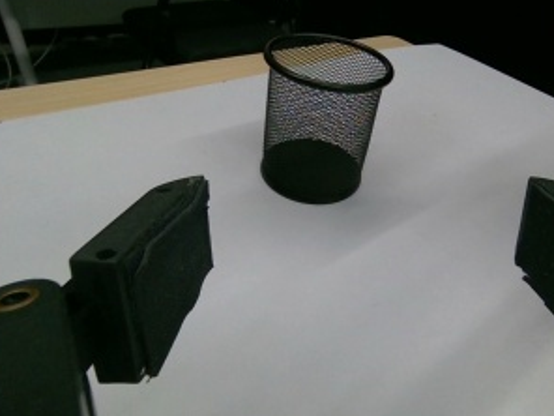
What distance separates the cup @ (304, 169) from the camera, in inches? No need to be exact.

12 in

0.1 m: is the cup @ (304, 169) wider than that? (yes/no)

No

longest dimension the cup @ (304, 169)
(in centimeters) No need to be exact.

13 cm

